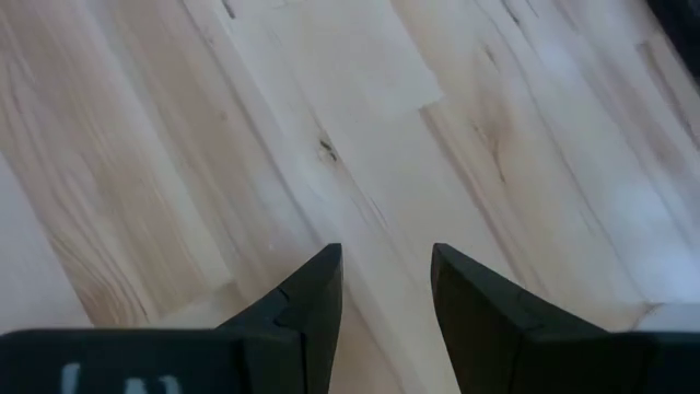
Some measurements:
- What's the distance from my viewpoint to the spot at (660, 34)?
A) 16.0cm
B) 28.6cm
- B
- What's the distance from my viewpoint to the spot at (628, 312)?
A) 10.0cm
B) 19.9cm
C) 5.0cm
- B
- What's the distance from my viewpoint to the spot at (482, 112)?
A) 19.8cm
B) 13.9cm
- A
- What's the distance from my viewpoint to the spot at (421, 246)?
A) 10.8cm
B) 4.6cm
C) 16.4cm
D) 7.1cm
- C
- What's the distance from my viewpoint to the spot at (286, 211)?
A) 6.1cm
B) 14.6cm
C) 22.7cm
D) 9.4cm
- B
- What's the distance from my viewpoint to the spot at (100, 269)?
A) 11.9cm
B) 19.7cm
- A
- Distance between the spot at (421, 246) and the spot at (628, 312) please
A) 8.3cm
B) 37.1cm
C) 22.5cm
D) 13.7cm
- D
